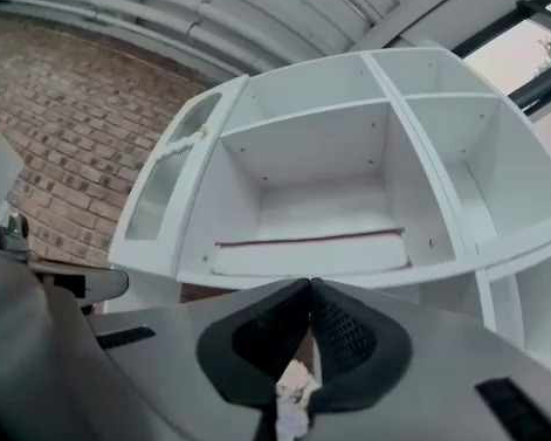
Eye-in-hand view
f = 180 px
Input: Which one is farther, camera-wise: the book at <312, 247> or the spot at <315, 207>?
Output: Of the book at <312, 247> and the spot at <315, 207>, the more distant from the viewpoint is the spot at <315, 207>.
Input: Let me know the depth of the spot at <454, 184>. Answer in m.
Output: The camera sees the spot at <454, 184> at a depth of 0.346 meters.
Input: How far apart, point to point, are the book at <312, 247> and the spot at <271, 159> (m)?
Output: In the real scene, the book at <312, 247> and the spot at <271, 159> are separated by 0.317 meters, point to point.
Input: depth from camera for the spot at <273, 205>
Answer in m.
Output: The camera sees the spot at <273, 205> at a depth of 0.575 meters.
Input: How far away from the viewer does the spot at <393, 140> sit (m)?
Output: Measured from the camera, the spot at <393, 140> is 0.288 meters away.
